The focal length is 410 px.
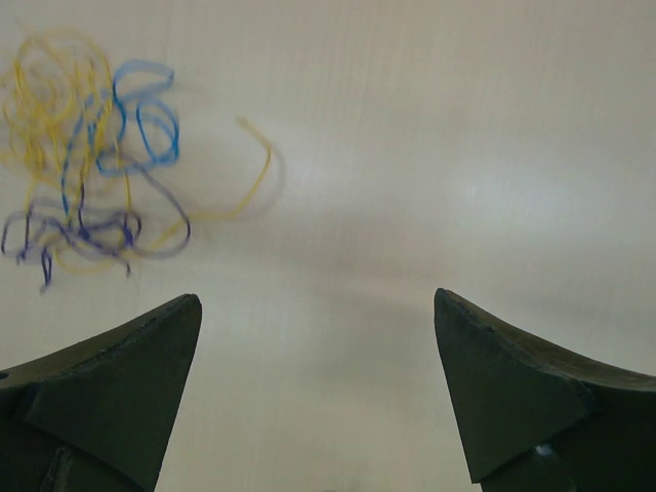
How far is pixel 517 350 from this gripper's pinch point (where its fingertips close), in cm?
7.6

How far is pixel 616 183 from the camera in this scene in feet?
0.784

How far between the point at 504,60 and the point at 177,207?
9.11 inches

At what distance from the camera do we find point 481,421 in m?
0.105

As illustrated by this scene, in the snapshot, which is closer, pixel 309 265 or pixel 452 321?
pixel 452 321

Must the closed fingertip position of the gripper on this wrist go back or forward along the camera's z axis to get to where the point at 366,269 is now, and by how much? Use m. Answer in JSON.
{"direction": "forward", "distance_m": 0.115}

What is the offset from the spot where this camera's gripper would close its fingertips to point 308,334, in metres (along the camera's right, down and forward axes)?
(-0.010, 0.038, 0.123)

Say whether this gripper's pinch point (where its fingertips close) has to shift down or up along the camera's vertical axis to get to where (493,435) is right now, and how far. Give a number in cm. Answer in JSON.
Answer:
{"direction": "down", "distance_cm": 2.6}

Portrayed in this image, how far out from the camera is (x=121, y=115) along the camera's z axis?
0.282 m

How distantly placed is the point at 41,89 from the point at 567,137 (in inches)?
14.11

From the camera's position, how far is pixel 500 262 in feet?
0.826

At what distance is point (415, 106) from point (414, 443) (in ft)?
0.716

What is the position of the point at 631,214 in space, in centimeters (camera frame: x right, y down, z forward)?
(18.0, -2.0, 23.9)

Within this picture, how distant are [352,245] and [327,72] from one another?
0.370 ft

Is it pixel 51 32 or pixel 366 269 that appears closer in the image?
pixel 366 269

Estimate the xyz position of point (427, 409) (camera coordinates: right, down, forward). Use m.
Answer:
(0.064, 0.105, 0.263)

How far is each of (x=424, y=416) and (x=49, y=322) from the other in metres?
0.281

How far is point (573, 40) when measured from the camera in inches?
9.35

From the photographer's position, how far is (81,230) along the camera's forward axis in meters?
0.292

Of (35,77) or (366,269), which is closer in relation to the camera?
(366,269)

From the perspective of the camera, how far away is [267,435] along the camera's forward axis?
11.05 inches

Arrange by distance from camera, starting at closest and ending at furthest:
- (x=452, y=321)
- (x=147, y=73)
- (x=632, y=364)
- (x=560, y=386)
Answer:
(x=560, y=386)
(x=452, y=321)
(x=632, y=364)
(x=147, y=73)

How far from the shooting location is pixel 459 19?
0.807 feet

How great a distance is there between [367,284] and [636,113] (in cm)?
18.9

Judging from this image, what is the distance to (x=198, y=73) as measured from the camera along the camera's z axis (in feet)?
0.894

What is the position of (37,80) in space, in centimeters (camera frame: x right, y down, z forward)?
(-21.2, -12.2, 29.0)

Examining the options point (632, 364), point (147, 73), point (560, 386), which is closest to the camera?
point (560, 386)
